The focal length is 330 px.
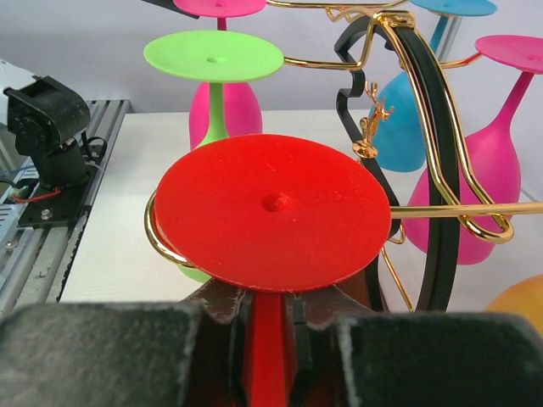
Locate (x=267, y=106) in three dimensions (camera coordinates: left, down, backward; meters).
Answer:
(0.016, -0.239, -0.815)

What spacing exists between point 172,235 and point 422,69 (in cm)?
14.2

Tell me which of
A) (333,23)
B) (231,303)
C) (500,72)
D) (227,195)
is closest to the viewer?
(231,303)

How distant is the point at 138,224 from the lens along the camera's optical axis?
454 mm

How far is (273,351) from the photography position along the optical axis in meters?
0.096

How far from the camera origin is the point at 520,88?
0.837 ft

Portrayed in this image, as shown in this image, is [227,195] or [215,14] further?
[215,14]

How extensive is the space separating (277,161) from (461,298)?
14.90 inches

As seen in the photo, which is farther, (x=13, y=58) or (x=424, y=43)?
(x=13, y=58)

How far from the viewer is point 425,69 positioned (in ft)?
0.522

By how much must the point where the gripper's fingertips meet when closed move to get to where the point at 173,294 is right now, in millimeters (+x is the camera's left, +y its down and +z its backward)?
(112, 87, -225)

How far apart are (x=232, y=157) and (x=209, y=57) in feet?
0.302

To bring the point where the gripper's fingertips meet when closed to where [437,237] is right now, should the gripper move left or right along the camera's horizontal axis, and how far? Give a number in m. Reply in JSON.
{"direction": "right", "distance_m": 0.078}

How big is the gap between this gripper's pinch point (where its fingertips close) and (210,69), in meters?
0.093

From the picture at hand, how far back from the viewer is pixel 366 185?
4.63 inches

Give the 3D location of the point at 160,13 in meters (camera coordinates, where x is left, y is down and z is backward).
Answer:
(0.226, -0.380, -0.655)

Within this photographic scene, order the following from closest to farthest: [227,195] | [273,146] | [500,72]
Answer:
[227,195] → [273,146] → [500,72]

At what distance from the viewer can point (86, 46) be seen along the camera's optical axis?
0.671 meters

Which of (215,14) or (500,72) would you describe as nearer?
(215,14)

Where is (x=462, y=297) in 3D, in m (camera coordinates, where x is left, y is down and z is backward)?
(-0.230, 0.115, -0.401)

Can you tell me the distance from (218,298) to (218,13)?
0.242 metres

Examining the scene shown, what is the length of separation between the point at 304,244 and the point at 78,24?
76.7 centimetres

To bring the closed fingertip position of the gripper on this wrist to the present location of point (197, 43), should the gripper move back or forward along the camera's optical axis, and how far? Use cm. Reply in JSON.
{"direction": "forward", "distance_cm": 4.5}

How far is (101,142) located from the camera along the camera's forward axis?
60.1 centimetres

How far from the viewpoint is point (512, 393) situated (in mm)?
30

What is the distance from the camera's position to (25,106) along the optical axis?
0.392 meters

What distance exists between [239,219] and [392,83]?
1.024 feet
